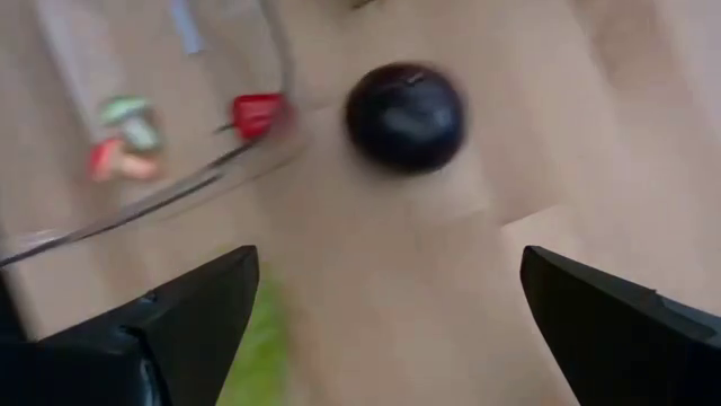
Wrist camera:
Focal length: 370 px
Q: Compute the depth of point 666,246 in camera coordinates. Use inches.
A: That's 8.8 inches.
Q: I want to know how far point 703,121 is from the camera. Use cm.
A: Roughly 22.3 centimeters.
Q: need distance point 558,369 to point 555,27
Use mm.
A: Roughly 216 millimeters.
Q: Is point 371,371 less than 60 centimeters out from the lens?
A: yes
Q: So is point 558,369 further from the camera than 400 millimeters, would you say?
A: no
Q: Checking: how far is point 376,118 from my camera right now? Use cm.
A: Somewhere near 18.8 centimeters.
